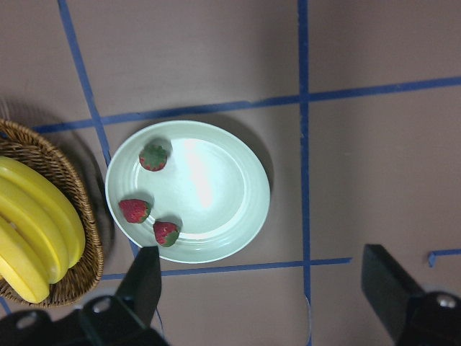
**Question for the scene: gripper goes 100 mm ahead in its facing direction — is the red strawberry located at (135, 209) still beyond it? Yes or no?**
yes

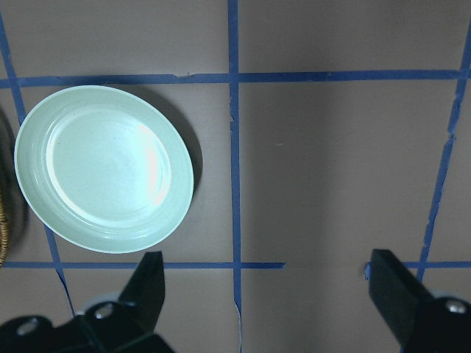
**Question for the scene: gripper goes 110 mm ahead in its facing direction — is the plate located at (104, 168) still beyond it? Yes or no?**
yes

